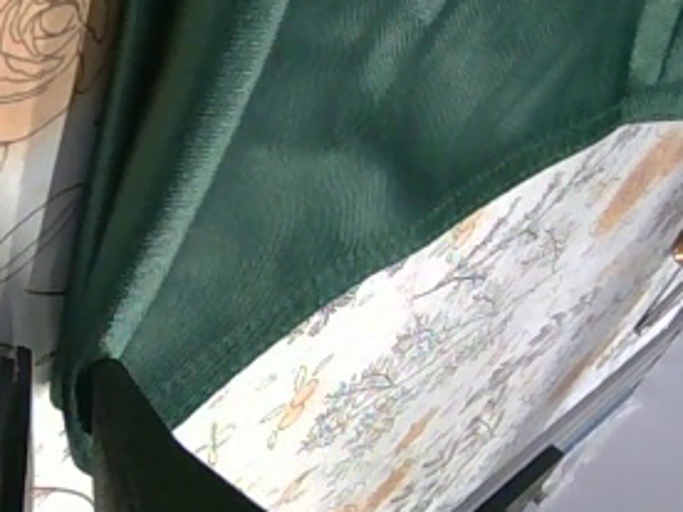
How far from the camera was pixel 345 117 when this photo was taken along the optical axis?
17.4 cm

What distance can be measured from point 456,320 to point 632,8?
4.40 inches

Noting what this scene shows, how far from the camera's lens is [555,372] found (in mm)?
561

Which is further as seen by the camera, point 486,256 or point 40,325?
point 486,256

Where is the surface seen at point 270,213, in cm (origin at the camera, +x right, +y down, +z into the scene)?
(-1.2, -0.7, 17.1)

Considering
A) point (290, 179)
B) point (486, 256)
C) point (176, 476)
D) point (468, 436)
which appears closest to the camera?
point (176, 476)

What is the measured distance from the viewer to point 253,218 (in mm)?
168

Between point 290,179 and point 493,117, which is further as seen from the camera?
point 493,117

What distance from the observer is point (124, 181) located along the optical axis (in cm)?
13.3

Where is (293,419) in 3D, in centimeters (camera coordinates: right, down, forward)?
(-1.3, 4.0, 26.8)

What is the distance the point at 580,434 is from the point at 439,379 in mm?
493

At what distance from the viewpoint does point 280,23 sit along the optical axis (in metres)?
0.14

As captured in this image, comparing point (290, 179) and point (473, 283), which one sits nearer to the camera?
point (290, 179)

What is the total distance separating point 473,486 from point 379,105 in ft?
1.45

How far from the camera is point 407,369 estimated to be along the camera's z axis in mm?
325

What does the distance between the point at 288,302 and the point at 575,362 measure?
414 mm

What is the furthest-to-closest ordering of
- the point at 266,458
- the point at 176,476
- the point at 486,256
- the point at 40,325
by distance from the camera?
the point at 486,256 → the point at 266,458 → the point at 40,325 → the point at 176,476

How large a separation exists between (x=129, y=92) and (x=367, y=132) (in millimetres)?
66

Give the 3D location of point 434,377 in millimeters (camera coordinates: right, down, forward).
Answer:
(27, 39, 362)

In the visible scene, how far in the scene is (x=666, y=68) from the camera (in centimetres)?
28.2

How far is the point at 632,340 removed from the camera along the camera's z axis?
2.350 ft

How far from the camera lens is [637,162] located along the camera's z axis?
0.39 meters

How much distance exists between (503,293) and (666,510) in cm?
68.0
